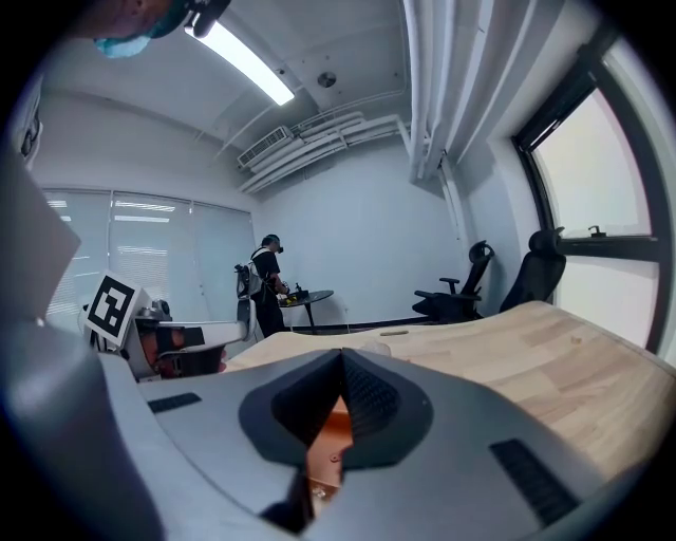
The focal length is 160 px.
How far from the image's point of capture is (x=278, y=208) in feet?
8.482

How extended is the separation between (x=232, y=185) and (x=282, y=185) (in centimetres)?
85.5

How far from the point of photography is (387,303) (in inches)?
85.55

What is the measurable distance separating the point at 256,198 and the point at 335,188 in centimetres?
155.1

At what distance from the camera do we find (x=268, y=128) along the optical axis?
183.1cm

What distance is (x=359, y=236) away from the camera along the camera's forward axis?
219.7cm

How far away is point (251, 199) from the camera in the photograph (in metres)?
2.552

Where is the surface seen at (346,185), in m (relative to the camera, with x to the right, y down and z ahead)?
(0.092, -1.243, 2.189)

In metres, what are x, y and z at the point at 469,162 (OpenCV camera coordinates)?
(1.254, -1.050, 1.128)

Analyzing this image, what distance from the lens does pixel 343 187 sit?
2208mm

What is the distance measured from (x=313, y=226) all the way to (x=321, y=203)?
1.252ft

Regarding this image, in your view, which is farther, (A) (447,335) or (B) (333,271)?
(B) (333,271)

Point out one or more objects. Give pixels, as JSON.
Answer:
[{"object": "box", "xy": [325, 451]}]

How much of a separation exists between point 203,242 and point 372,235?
2334 mm

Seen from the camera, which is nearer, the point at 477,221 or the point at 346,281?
the point at 477,221

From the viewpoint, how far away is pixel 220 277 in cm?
194.8

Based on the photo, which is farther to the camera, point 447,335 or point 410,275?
point 410,275

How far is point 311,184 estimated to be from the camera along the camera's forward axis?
2377mm
